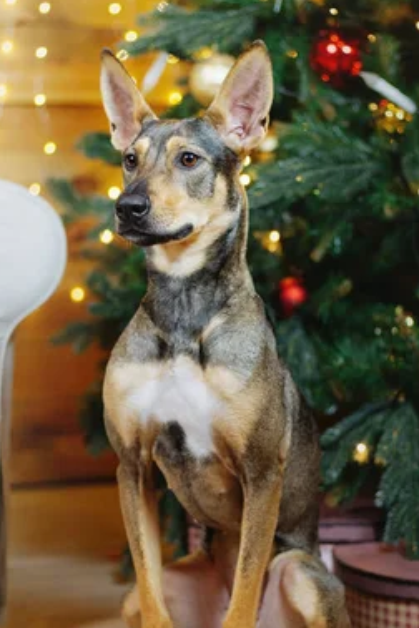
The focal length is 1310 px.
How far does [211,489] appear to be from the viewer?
216cm

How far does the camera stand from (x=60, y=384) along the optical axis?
3730mm

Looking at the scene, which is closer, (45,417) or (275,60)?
(275,60)

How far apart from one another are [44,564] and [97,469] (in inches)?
26.6

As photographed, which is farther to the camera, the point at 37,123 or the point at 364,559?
the point at 37,123

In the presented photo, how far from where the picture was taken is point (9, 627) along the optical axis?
8.53ft

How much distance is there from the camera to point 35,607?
2749 millimetres

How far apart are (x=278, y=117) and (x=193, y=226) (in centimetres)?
86

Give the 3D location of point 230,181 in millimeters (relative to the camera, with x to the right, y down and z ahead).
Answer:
(33, -213, 2112)

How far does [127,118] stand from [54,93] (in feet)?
4.81

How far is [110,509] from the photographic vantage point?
141 inches

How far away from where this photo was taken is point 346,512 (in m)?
2.78

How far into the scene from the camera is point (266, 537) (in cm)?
210

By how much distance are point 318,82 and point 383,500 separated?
2.78 feet

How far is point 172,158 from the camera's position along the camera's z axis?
2056mm

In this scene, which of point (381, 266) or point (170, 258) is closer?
point (170, 258)

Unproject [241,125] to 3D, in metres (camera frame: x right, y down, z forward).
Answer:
(0.05, -0.31, 2.16)

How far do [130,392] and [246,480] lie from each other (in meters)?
0.23

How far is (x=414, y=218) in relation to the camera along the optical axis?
264cm

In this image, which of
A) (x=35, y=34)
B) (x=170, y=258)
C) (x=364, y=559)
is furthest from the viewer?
(x=35, y=34)

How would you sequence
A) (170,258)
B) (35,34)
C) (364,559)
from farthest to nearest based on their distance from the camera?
(35,34), (364,559), (170,258)

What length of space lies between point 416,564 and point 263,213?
75 cm

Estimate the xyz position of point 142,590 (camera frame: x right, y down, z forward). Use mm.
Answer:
(-109, 448, 2134)
